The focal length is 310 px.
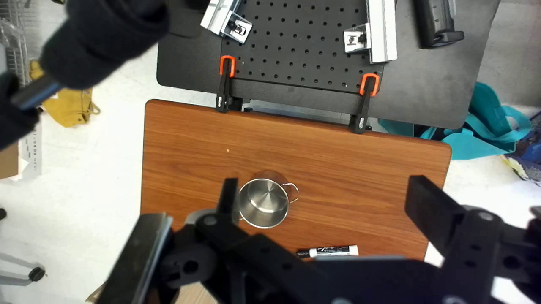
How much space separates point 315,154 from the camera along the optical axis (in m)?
0.596

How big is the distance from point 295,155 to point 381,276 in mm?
517

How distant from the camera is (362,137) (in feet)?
1.870

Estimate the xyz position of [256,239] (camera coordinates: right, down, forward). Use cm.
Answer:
(-0.5, 2.7, 9.6)

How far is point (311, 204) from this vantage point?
61.6cm

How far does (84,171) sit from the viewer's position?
1.618 meters

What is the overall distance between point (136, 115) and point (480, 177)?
4.734 ft

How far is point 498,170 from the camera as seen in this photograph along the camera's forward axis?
1.002 meters

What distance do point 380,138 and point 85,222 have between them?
66.67 inches

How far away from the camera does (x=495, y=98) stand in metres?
0.799

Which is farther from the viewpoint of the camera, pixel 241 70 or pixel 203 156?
pixel 203 156

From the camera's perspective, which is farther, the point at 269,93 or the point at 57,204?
the point at 57,204

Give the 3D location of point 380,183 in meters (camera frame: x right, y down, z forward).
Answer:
(0.204, 0.057, 0.580)

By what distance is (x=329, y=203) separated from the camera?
60.8 cm

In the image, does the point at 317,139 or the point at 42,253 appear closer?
the point at 317,139

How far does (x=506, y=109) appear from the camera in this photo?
81.1 cm

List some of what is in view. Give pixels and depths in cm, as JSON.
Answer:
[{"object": "marker", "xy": [334, 251], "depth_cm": 61.8}]

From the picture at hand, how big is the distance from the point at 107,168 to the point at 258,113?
1.266m
